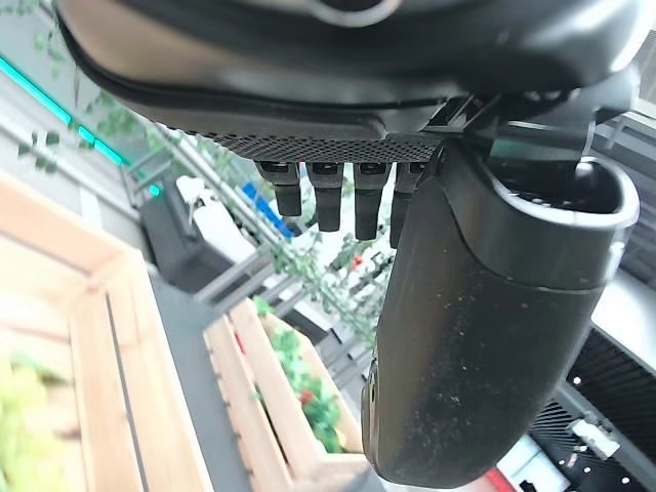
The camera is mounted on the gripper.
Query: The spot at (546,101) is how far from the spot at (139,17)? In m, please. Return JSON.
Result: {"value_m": 0.064}
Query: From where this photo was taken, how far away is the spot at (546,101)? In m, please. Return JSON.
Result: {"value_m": 0.052}
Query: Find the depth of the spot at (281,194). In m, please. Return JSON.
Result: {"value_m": 0.159}
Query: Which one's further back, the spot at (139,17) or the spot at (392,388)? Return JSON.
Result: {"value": "spot at (392,388)"}
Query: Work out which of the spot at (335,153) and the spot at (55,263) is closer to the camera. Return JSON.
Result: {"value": "spot at (335,153)"}
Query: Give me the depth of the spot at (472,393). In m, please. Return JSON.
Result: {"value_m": 0.067}
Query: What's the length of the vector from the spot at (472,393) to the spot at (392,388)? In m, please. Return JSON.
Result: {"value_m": 0.021}
